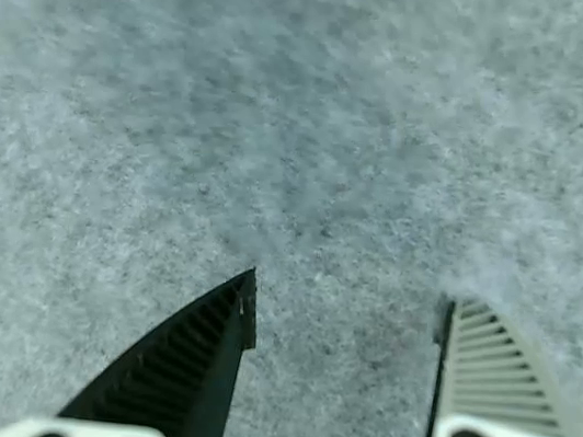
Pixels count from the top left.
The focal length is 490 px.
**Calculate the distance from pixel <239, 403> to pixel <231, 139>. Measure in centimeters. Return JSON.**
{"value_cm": 7.4}

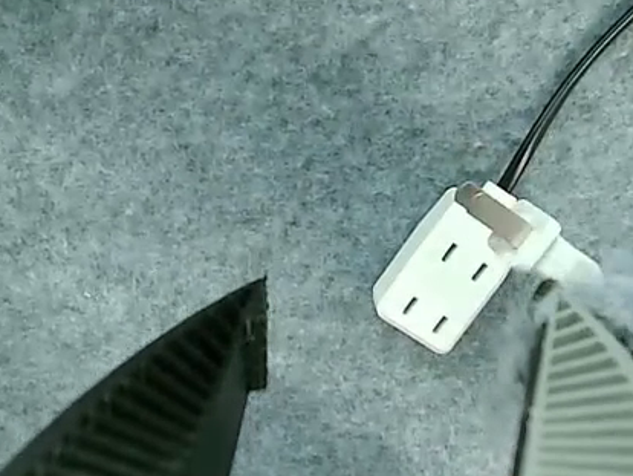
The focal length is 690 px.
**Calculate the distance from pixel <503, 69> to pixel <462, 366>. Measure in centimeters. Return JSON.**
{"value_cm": 10.5}

